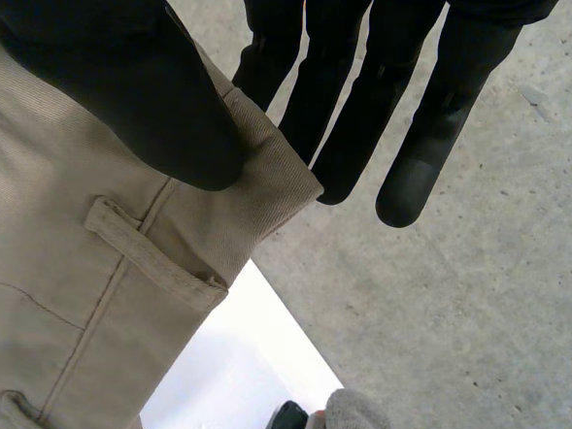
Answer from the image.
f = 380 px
how far apart the surface at (260, 307) and the surface at (307, 401)
A: 29.3 centimetres
B: 83.2 centimetres
C: 17.4 centimetres
D: 49.4 centimetres
=> C
What's the depth of the surface at (553, 341) in this frame?
A: 63.0 centimetres
B: 173.4 centimetres
C: 104.5 centimetres
D: 287.8 centimetres
=> A
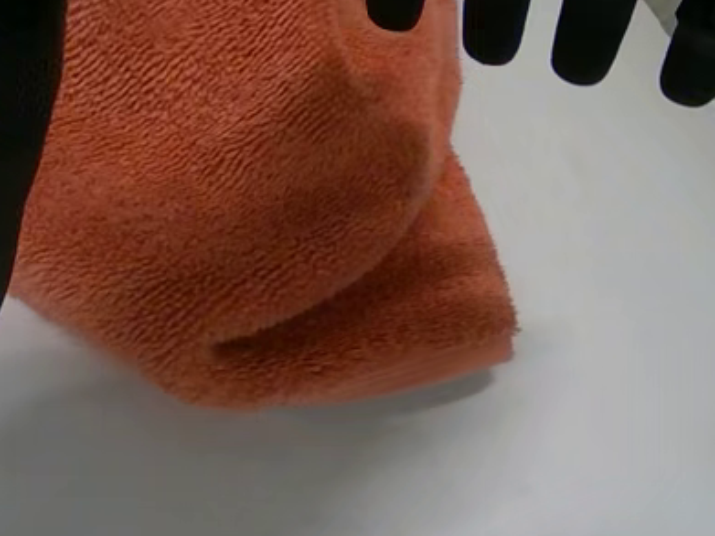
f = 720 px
how far apart the surface at (527, 222) and the surface at (207, 363)
A: 40.0 centimetres
B: 9.1 centimetres
C: 19.0 centimetres
=> C
What's the depth of the surface at (364, 333) in this frame?
A: 13.7 centimetres
B: 9.6 centimetres
C: 19.5 centimetres
=> C
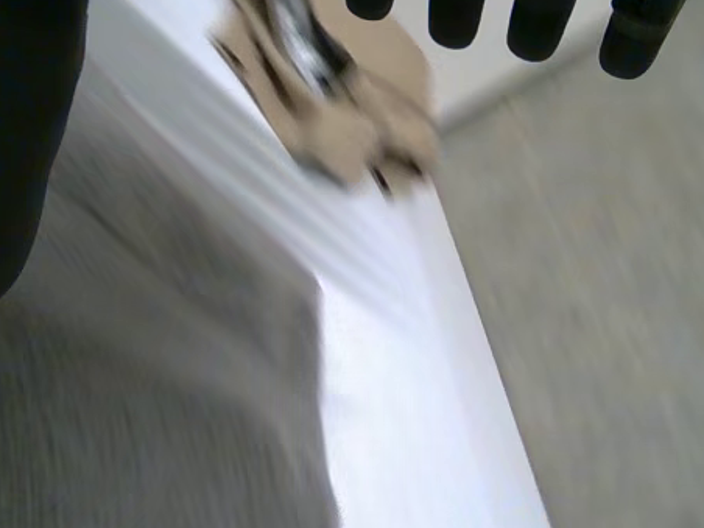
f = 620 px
how far apart the surface at (290, 271) and the surface at (634, 299)
A: 44.8 centimetres
B: 63.6 centimetres
=> A
What's the depth of the surface at (573, 246) in this frame?
A: 70.8 centimetres
B: 121.3 centimetres
=> A
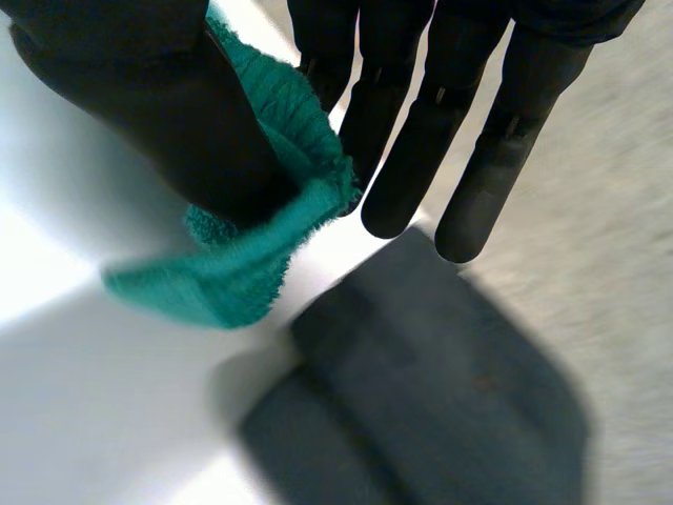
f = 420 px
how far apart the surface at (612, 201) and the surface at (613, 103)
A: 6.4 centimetres
B: 11.1 centimetres
=> B
What's the depth of the surface at (613, 103) in this frame?
A: 46.1 centimetres
B: 5.4 centimetres
C: 22.5 centimetres
D: 11.0 centimetres
=> A
